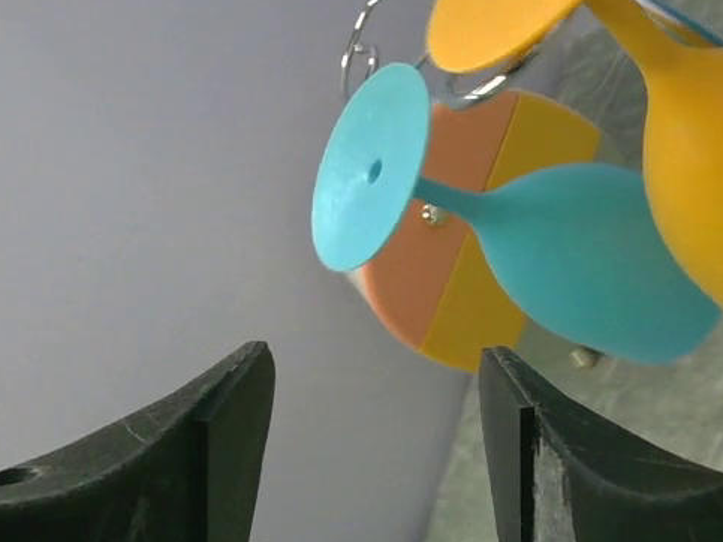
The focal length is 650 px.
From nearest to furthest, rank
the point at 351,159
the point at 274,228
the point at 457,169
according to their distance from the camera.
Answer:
the point at 351,159, the point at 457,169, the point at 274,228

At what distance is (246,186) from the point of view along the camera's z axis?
714mm

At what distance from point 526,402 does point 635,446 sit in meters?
0.020

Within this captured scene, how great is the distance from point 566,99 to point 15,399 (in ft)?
2.239

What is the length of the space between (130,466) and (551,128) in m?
0.482

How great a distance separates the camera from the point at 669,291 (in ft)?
0.853

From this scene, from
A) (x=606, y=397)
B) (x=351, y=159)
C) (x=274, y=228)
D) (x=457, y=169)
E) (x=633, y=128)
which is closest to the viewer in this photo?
(x=351, y=159)

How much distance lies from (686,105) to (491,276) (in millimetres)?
354

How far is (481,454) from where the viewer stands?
71.1cm

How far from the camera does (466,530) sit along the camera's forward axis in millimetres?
692

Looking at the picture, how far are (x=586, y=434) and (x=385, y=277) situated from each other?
16.48 inches

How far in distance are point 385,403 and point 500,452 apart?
0.667 m

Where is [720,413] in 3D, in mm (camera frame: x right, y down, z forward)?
(256, 102, 443)

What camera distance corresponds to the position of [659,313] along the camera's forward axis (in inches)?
10.40

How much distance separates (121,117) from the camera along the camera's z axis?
674 millimetres

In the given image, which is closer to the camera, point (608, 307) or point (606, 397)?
point (608, 307)

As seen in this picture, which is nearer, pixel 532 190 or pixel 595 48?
pixel 532 190

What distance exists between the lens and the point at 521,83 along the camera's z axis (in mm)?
802

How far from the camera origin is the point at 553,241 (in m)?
0.259

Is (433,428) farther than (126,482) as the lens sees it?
Yes

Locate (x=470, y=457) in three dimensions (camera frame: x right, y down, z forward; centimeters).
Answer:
(12.7, 21.5, 73.9)

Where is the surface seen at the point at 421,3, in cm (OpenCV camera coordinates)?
(7.2, -31.7, 77.1)

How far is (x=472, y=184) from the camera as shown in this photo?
49.9cm
